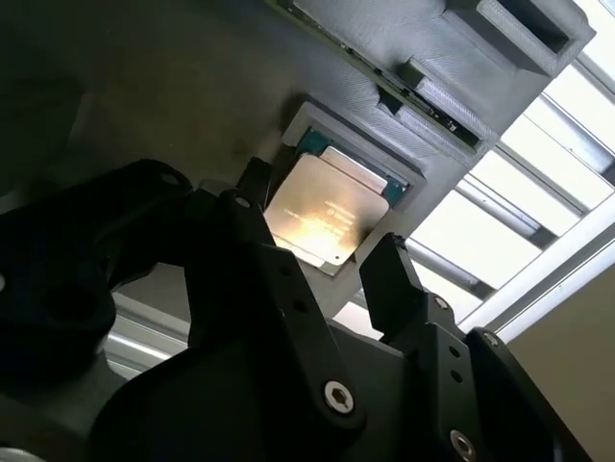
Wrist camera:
Question: How far away from the viewer does point (423, 311) sit?
A: 11.2 centimeters
B: 5.9 centimeters
Answer: A

Question: Which is closest to the camera between point (38, 144) and point (92, 257)?
A: point (38, 144)
B: point (92, 257)
Answer: B

Question: Can you tell how far point (341, 420) is from the camera?
A: 10.8 centimeters
B: 5.9 centimeters
Answer: B

Question: Does point (597, 160) appear closer to the camera than point (112, 372) in this picture?
A: No
B: Yes
Answer: A

